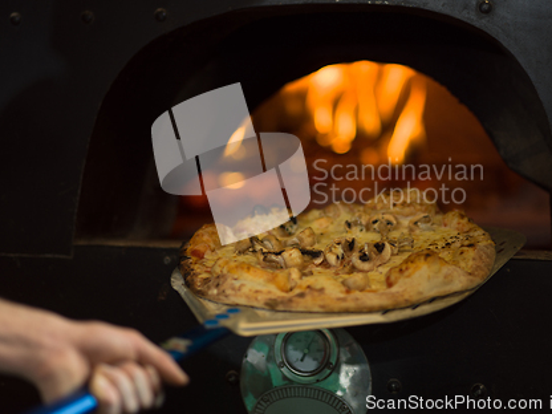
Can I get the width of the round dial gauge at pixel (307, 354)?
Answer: 6.4 centimeters
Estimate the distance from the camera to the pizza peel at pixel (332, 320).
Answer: 65.9 centimeters
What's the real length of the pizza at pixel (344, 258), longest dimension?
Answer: 30.4 centimeters
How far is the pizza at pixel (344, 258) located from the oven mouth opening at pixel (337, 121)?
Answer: 36.0 centimeters
